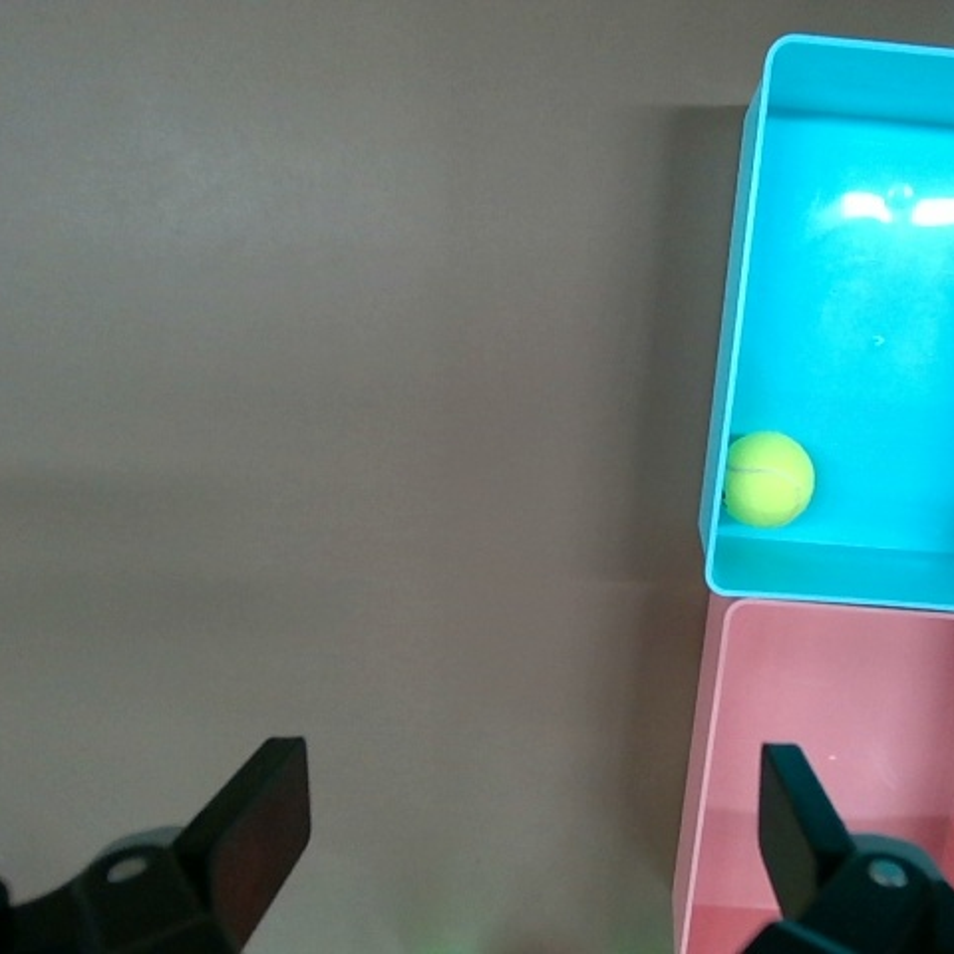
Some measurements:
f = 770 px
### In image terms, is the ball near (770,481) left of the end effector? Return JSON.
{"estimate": false}

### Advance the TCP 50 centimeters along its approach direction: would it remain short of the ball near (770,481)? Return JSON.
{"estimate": false}

